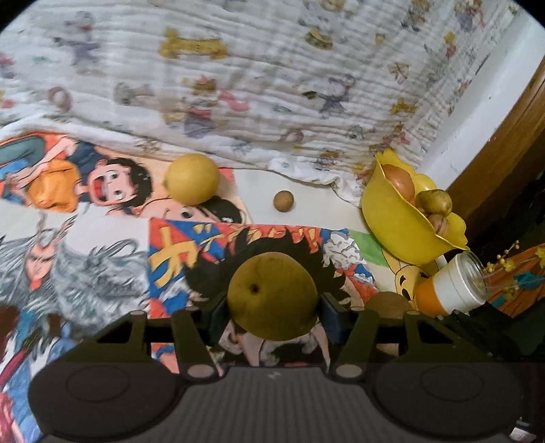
Prompt: To place a cup beside the jar on the side away from the pear, should it go right or left of the jar in the image?
Response: Right.

Prompt: For a time-of-flight sensor at the lens, would the pear or the jar return its echo later? Answer the pear or the jar.
Response: The jar.

Prompt: If the arm picks up objects in order from the left of the image to the right, which does it grab first, the pear or the jar?
Response: The pear.

Prompt: If this image were displayed normally, would the part of the yellow bowl at (395, 222) show up on the right or left half?
Response: Right.

Prompt: If the camera swivels sideways, in which direction, right or left, does the yellow bowl at (395, 222) get centred before it is lost?
Response: Right.

